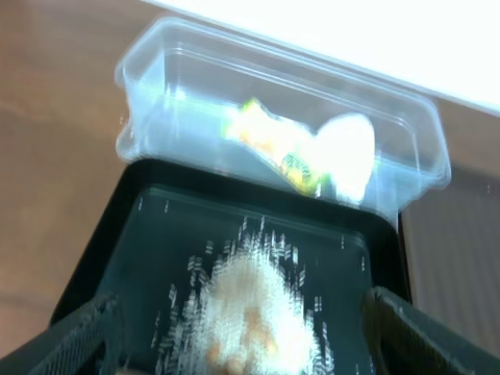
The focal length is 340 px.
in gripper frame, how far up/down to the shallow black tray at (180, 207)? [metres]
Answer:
down: 0.096
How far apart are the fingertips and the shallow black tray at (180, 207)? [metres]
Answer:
0.253
